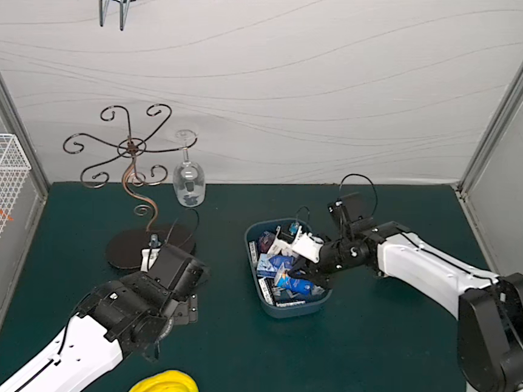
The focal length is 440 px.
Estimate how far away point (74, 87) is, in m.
1.022
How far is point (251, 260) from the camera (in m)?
1.019
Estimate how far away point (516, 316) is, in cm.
54.9
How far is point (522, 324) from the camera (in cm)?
54.6
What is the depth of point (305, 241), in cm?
83.6
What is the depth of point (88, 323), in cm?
50.2
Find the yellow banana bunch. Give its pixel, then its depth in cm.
(170, 388), 82.2 cm
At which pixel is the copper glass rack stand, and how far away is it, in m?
(134, 148), 0.867 m
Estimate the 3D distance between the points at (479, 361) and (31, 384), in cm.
48.8
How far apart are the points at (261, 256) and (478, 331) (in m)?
0.551
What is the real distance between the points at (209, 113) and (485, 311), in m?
0.787
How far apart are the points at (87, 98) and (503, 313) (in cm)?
93.6
